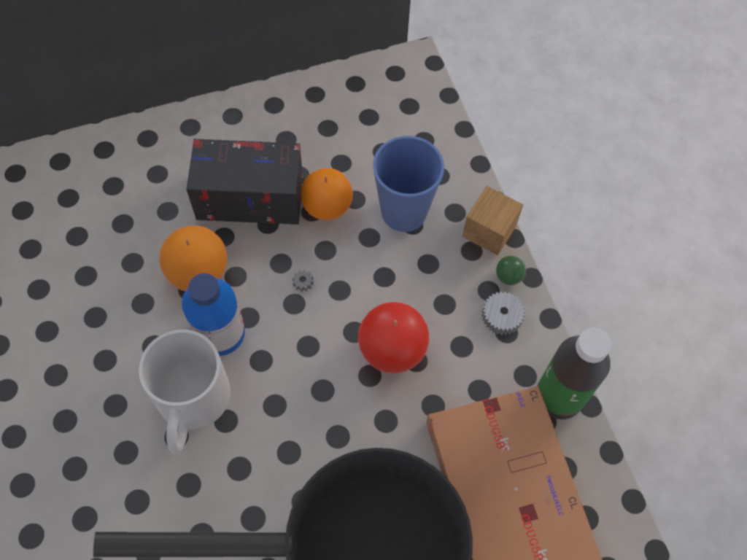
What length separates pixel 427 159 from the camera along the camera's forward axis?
1011 mm

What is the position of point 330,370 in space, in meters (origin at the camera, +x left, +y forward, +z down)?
(0.047, 0.986, 0.098)

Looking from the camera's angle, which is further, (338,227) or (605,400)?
(605,400)

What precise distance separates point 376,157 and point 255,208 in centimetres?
15.5

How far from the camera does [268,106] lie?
1.13 metres

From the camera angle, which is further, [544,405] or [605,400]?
[605,400]

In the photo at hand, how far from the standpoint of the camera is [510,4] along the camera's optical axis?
2.29 m

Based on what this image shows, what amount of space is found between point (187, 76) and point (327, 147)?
0.912 feet

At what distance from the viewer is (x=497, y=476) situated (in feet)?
2.99

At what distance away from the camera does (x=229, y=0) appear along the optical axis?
115.5 cm

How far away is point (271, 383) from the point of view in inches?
38.52

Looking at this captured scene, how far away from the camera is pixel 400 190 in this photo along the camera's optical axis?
107.5 centimetres

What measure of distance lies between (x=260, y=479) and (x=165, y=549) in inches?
6.21

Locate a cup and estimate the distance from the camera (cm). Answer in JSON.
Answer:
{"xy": [407, 176], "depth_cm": 105.2}

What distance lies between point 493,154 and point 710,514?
0.90m

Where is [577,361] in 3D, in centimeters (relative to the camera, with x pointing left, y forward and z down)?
(-19.2, 85.2, 7.7)

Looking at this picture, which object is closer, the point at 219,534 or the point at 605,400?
the point at 219,534

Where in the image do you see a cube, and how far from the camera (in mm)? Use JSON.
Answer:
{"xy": [492, 220], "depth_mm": 1015}

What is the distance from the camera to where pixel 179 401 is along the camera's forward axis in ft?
3.16
